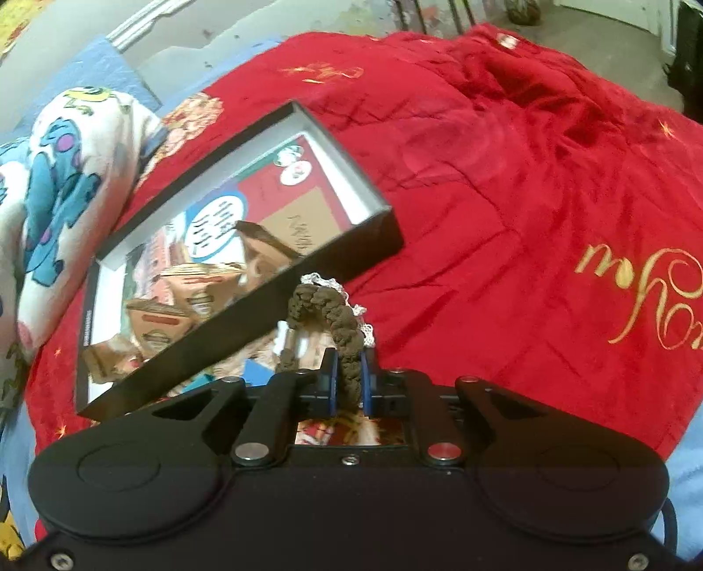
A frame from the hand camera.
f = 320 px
Q1. The point at x=483, y=173: less than 0.1 metres from camera? Answer in JSON.
A1. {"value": false}

Q2. From this vantage point, how far off is the point at x=394, y=232, in metres? Answer in JSON.
A2. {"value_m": 0.192}

Q3. Is the point at x=199, y=177 nearer the camera than the point at x=92, y=374, or is it the reverse? Answer in JSON.
A3. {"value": "point at x=92, y=374"}

Q4. Find the distance between the point at x=207, y=51 and the camera. Report lengths in metres. Answer in JSON.
A4. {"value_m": 0.900}

Q5. Please report the distance between the lens and the point at x=235, y=360. Report lengths in metres. Answer in JSON.
A5. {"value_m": 0.210}

Q6. What's the 3D distance the point at x=394, y=232 to the point at x=592, y=366, in metres? Answer in JSON.
A6. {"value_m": 0.133}

Q7. From this vantage point, how far off is the point at x=592, y=366, in metres? Answer in JSON.
A7. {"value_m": 0.119}

